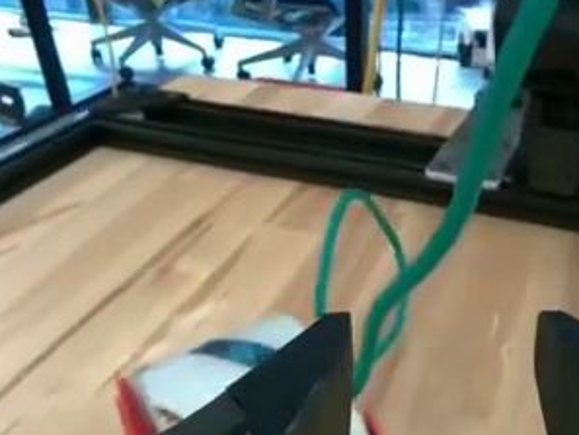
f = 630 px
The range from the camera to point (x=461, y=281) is 355 mm.
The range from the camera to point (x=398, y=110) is 580 mm.
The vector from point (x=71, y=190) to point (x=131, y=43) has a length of 3146 mm.
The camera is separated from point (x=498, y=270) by 361 mm.
